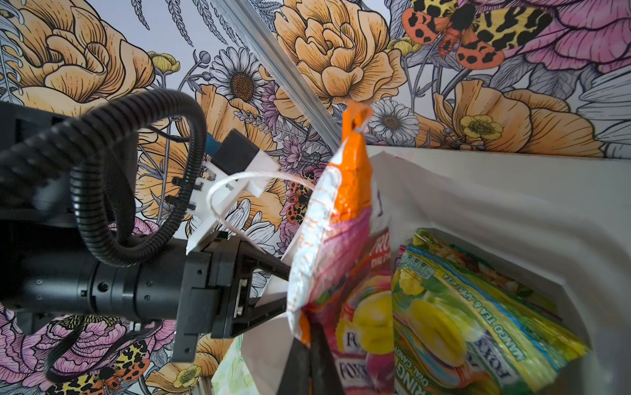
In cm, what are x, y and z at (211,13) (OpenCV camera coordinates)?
(-18.2, -33.2, 40.9)

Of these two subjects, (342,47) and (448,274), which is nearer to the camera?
(448,274)

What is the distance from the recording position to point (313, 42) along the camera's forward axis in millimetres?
409

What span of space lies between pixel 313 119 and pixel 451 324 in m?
0.507

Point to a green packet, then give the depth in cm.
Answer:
(460, 307), 18.5 cm

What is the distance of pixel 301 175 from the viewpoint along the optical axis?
61.1cm

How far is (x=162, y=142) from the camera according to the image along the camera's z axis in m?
0.413

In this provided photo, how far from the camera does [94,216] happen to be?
0.098 metres

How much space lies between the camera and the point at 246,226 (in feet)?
1.818

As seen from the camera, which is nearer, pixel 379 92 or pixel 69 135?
pixel 69 135

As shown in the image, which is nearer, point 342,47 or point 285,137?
point 342,47

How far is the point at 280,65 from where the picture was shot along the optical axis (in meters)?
0.485

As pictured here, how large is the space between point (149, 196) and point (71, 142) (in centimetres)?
42.7

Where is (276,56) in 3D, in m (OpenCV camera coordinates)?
(-0.072, -0.298, 0.473)

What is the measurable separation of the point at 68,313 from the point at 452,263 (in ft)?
1.024

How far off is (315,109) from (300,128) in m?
0.058

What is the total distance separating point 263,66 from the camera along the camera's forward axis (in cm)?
48.4

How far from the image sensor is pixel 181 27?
1.279ft
